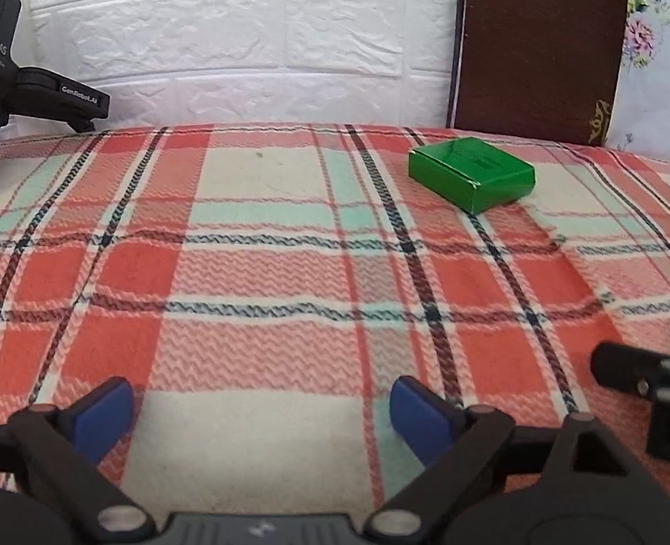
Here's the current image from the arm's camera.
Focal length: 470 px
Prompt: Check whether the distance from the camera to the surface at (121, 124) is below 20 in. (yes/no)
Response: yes

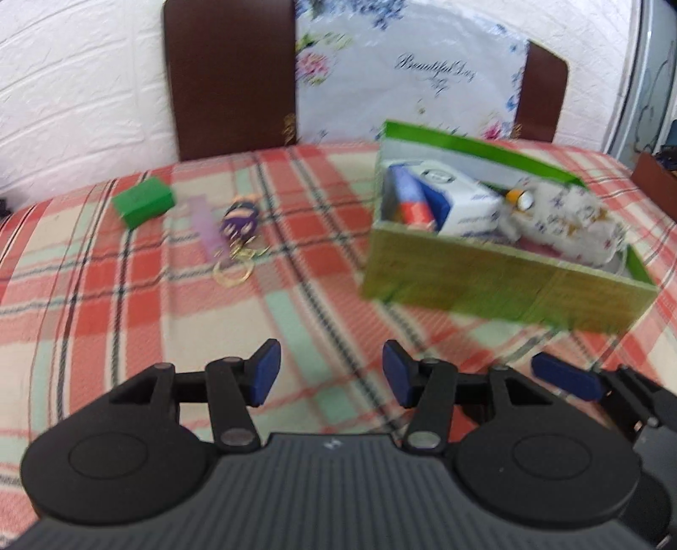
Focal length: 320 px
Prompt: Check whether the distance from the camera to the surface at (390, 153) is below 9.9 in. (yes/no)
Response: no

